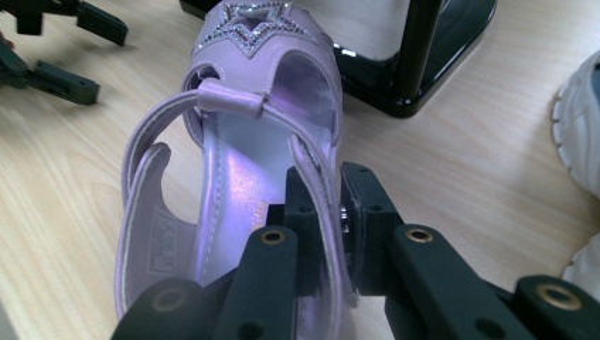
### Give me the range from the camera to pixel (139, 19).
31.7 cm

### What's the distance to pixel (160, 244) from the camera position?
11.1 cm

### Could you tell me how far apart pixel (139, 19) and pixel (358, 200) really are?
33.9 cm

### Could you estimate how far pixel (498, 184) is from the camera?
17.3 cm

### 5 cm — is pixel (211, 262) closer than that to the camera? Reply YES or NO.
NO

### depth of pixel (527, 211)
16.3 cm

